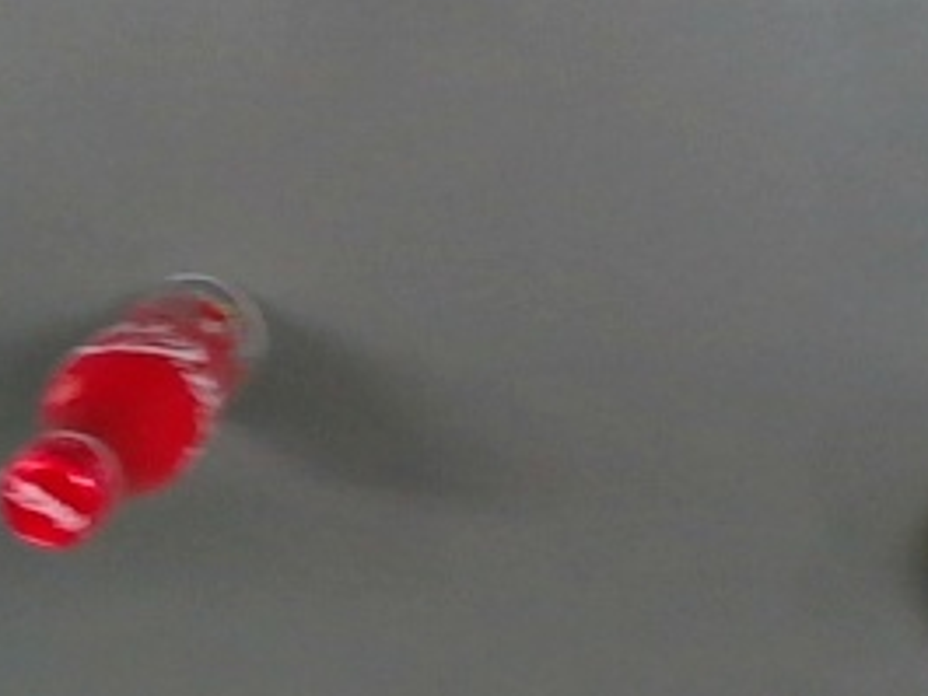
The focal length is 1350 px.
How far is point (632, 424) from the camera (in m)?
0.553
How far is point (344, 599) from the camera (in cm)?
57.0
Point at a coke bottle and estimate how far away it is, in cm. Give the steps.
Position in the image: (131, 403)
Opposite edges: (78, 352), (179, 473)
Apparent size = √((179 − 78)² + (473 − 352)²) = 158 px
Actual size ≈ 5.3 cm
Depth = focal length × actual size ÷ apparent size = 1350 × 5.3 ÷ 158 = 45.3 cm
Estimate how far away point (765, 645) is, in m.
0.570
